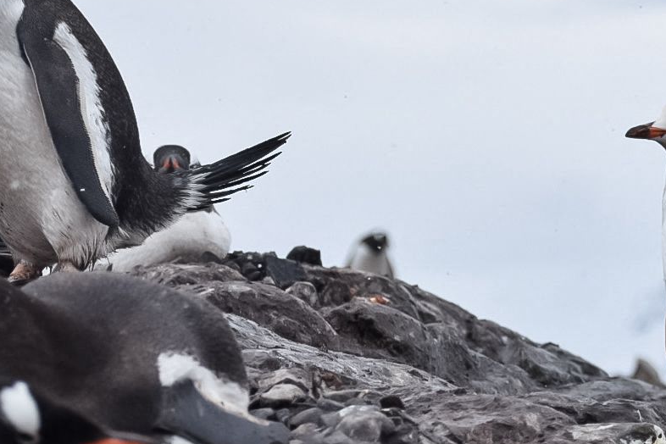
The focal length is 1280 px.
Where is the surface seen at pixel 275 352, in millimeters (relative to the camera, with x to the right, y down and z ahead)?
(-169, 387, 3821)

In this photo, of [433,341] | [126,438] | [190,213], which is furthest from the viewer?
[190,213]

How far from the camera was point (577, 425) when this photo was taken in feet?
11.2

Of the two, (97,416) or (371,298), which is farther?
(371,298)

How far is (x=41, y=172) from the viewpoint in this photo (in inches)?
235

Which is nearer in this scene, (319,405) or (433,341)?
(319,405)

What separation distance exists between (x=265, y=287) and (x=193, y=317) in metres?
2.02

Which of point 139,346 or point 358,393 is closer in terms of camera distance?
point 139,346

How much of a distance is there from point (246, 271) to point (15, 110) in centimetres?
147

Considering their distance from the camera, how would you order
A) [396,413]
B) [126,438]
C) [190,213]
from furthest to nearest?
[190,213], [396,413], [126,438]

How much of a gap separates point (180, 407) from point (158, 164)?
6451mm

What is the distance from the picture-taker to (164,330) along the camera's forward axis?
2824 mm

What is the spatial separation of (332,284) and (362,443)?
3680mm

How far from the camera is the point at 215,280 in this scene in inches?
217

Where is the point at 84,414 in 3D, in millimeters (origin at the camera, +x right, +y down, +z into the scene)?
(-466, 361, 2429)

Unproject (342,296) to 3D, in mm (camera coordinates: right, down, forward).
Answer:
(50, 372, 6419)

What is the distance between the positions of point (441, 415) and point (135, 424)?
3.30ft

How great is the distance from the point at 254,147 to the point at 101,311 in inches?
172

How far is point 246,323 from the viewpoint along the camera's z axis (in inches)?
167

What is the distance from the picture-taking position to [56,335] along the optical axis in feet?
8.88

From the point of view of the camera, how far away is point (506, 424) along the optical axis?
3.32m

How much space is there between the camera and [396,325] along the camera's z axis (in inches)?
208

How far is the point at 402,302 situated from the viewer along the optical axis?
643 centimetres
